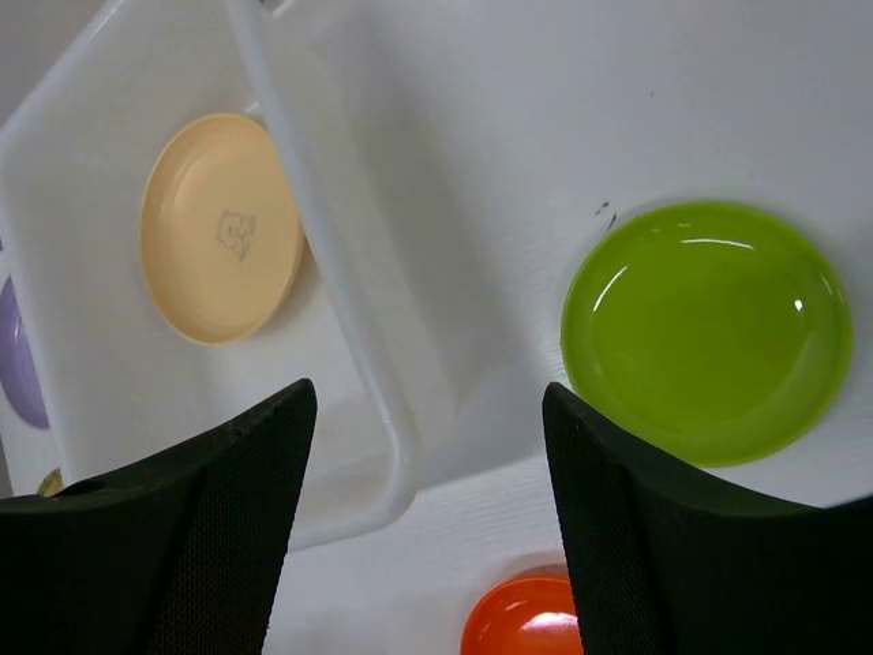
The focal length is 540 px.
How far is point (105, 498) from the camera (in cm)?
6.8
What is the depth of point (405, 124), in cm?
40.6
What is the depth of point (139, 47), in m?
0.389
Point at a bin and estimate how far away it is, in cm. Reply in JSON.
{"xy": [341, 300], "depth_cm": 28.3}
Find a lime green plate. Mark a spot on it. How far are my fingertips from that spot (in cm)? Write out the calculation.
Where the fingertips would meet: pixel (427, 392), depth: about 14.9 cm
Lime green plate: pixel (707, 328), depth: about 31.1 cm
Forward = object depth - fingertip depth = 31.1 - 14.9 = 16.2 cm
Right of the fingertips: about 15.7 cm
Down from the fingertips: about -1.6 cm
Total distance = sqrt(forward^2 + right^2 + down^2) = sqrt(16.2^2 + 15.7^2 + (-1.6)^2) = 22.6 cm
